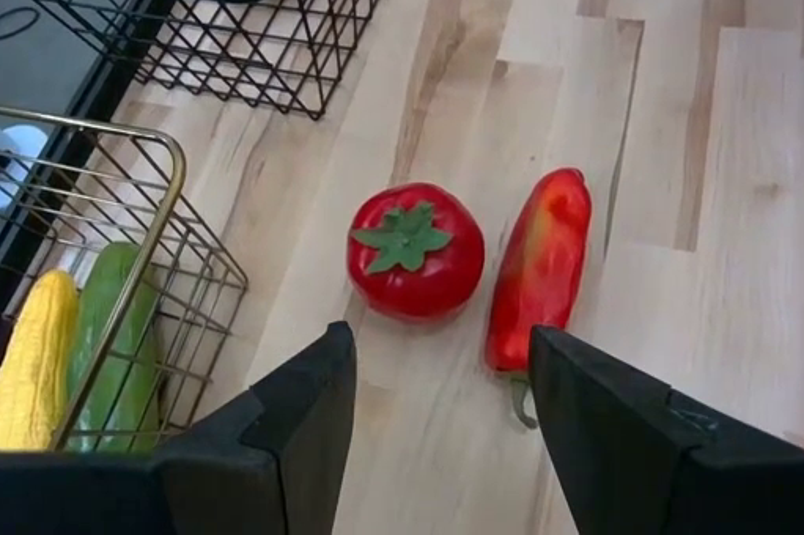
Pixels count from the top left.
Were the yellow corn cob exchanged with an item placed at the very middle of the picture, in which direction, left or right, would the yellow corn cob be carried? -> right
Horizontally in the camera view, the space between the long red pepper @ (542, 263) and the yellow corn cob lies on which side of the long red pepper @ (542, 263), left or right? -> left
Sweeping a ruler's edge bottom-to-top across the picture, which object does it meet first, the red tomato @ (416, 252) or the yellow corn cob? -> the yellow corn cob
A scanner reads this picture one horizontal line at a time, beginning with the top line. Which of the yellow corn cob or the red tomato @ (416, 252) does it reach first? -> the red tomato
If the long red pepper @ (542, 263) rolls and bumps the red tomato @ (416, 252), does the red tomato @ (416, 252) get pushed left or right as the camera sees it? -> left
